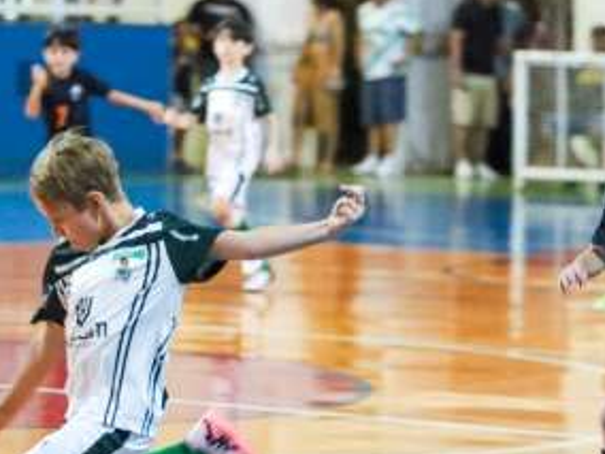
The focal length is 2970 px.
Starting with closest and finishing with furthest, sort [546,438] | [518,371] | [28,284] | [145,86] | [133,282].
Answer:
[133,282] → [546,438] → [518,371] → [28,284] → [145,86]

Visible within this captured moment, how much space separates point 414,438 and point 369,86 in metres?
22.2

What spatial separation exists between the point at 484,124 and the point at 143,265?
2774 centimetres

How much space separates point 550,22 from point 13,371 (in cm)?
2017

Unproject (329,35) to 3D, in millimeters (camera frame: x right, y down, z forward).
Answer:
(331, -2395, 37203)

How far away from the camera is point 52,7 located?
3512 centimetres

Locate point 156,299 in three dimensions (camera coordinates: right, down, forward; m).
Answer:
(-0.46, 0.23, 9.37)

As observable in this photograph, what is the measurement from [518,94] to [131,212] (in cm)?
2502

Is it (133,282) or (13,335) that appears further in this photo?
(13,335)

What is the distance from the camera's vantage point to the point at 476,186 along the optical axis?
35.5 meters

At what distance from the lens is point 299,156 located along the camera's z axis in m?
38.3

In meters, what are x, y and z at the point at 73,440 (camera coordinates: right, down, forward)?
(-0.72, 0.67, 9.26)

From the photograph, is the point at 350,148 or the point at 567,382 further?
the point at 350,148

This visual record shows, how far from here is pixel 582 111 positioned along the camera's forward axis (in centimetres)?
3418

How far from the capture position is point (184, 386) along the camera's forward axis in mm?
16485

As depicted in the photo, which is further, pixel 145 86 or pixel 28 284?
pixel 145 86

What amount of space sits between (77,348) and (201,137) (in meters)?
27.9

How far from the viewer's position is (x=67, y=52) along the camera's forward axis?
75.2 ft

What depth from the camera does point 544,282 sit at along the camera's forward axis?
2331cm

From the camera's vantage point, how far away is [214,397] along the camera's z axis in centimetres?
1602

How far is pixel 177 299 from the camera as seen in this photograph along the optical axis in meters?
9.46

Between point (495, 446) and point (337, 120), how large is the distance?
23.6 meters

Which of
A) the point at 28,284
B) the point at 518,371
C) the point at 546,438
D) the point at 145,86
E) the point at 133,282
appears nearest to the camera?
the point at 133,282
